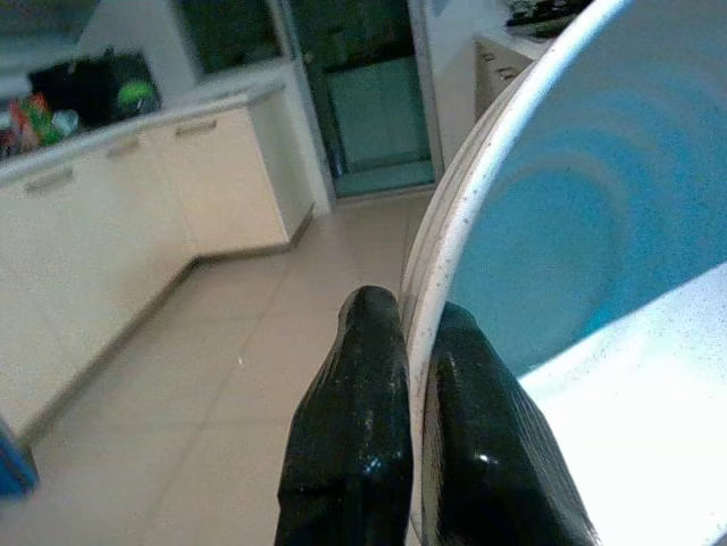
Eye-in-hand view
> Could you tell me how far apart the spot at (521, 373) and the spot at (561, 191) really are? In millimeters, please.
55 millimeters
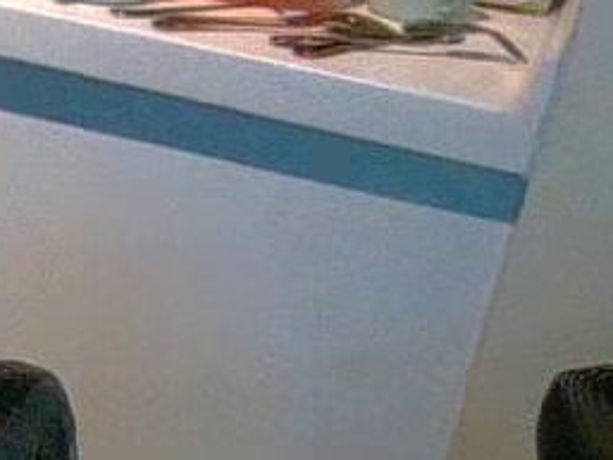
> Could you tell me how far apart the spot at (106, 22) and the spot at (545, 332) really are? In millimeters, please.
324 millimeters
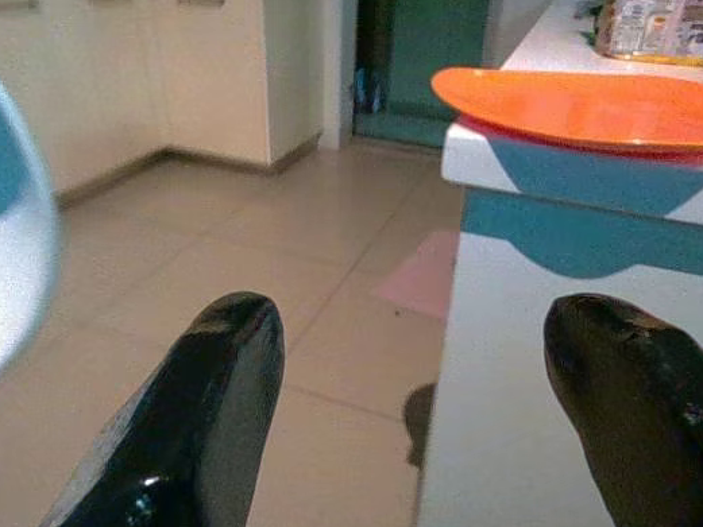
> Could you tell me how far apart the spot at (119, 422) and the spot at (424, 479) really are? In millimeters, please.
524 millimeters
